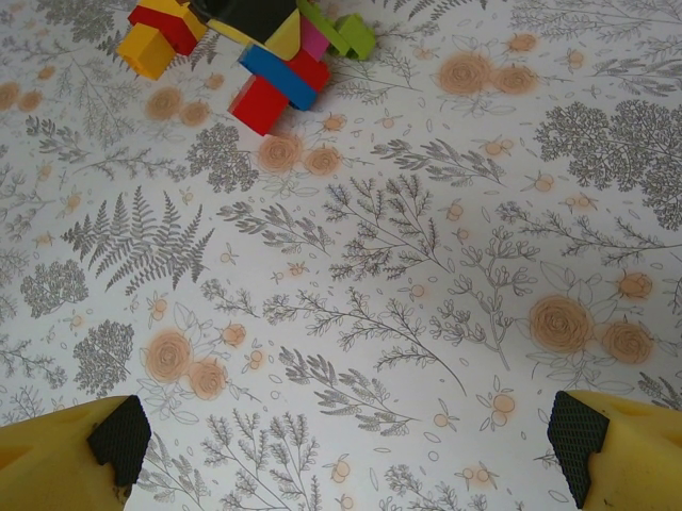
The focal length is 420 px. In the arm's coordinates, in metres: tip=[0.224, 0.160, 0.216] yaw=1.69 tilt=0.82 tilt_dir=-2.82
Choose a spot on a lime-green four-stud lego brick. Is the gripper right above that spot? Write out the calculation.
Lime-green four-stud lego brick: pixel (358, 37)
Where the gripper would land: (409, 410)
Offset right in the picture: about -0.021 m
Offset up in the picture: about 0.303 m
Picture right, in the arm's axes = (cos(yaw), sin(yaw)) = (cos(1.69), sin(1.69)) = (-0.119, 0.993)
Picture up, in the arm's axes = (-sin(yaw), cos(yaw)) = (-0.993, -0.119)
Move = offset right * picture right + offset up * picture up = -0.021 * (-0.119, 0.993) + 0.303 * (-0.993, -0.119) = (-0.298, -0.057) m
Goal = tip + move = (0.224, 0.160) + (-0.298, -0.057) = (-0.074, 0.103) m
Distance to move = sqrt((-0.298)^2 + (-0.057)^2) = 0.303 m
Lined up (within 0.02 m)? 0.303 >= 0.02, so no
